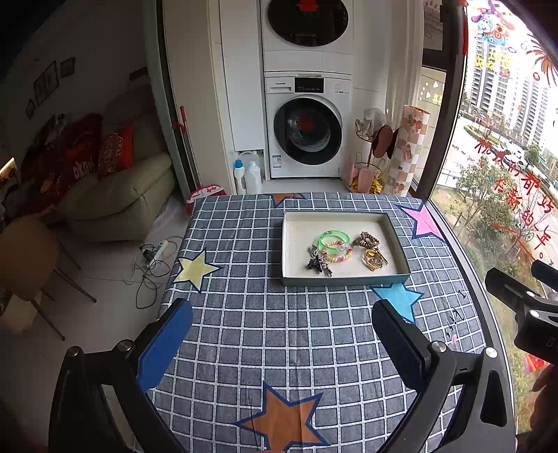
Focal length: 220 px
z offset the surface at (428,83) from the surface at (161,357)	841 mm
the surface at (146,199) range from camera	1027 mm
the surface at (308,393) to the surface at (223,70) dist	1603 mm
